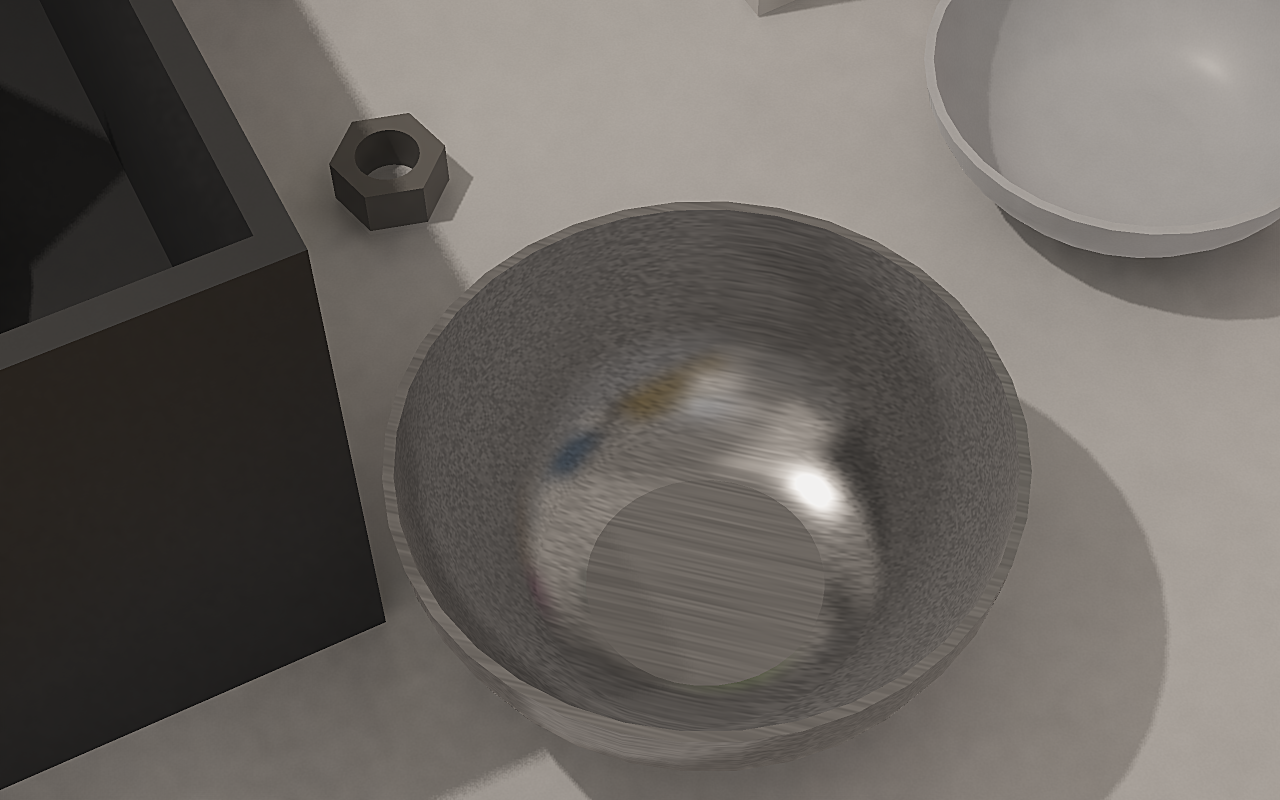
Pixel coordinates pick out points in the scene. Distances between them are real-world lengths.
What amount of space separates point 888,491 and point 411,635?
0.465 feet

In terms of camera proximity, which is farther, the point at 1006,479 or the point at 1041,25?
the point at 1041,25

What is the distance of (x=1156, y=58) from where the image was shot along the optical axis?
0.800m

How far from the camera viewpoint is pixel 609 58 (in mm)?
814

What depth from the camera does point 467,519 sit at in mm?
679

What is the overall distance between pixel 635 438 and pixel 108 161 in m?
0.206

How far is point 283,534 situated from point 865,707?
0.159m

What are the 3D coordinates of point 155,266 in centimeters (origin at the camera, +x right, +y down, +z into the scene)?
(-15.2, -4.2, 76.3)

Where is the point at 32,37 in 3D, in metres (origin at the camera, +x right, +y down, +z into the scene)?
(-0.205, -0.122, 0.820)

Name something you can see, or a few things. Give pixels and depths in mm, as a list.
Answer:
- nut (382, 150): 782 mm

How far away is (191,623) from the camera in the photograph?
25.41 inches

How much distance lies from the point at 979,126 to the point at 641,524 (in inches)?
7.10

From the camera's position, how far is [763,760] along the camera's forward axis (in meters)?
0.607

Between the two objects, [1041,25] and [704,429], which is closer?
[704,429]

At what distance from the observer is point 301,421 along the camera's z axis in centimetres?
60.0

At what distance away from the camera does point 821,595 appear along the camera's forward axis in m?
0.689

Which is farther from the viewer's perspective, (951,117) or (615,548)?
(951,117)

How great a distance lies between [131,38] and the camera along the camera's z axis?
2.048ft
